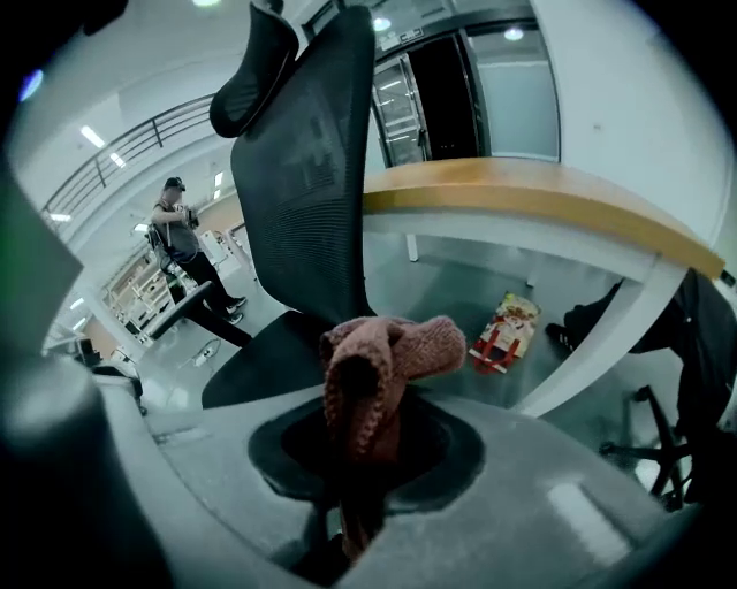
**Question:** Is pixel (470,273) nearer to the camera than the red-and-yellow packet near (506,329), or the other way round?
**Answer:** red-and-yellow packet near (506,329)

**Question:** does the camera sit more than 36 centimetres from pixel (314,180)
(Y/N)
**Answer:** N

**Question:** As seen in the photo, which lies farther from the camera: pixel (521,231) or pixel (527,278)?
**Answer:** pixel (527,278)

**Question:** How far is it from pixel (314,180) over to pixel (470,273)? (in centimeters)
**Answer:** 124.1

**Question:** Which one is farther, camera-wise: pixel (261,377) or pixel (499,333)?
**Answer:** pixel (499,333)

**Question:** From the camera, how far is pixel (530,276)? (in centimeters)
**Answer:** 89.7

